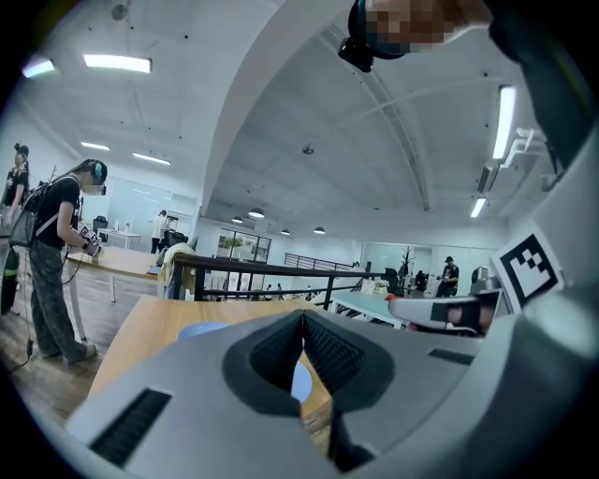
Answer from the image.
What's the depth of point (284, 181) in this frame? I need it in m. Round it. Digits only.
4.52
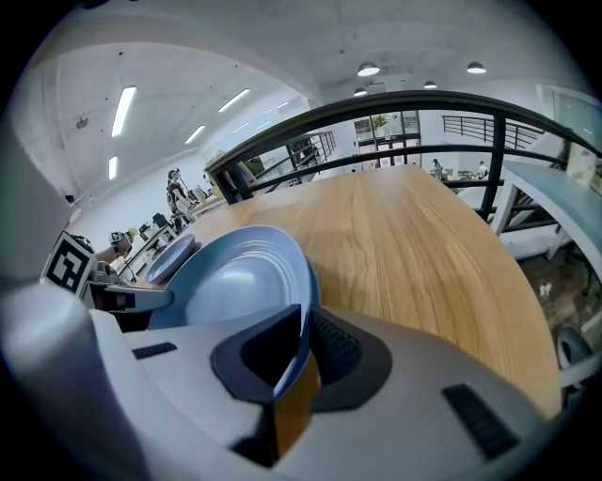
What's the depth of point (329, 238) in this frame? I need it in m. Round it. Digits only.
0.24
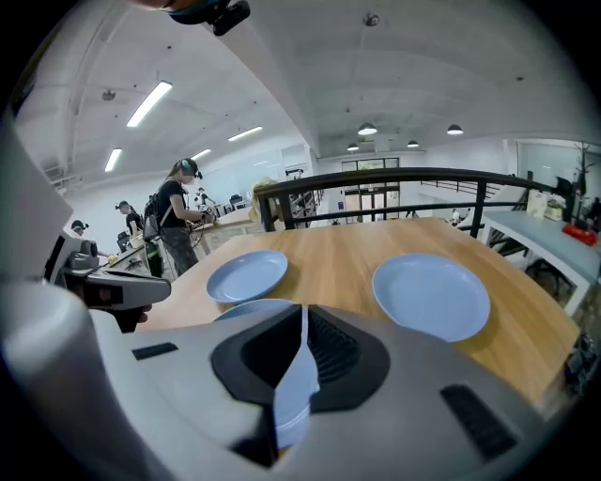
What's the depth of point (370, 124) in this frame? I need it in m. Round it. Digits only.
2.89
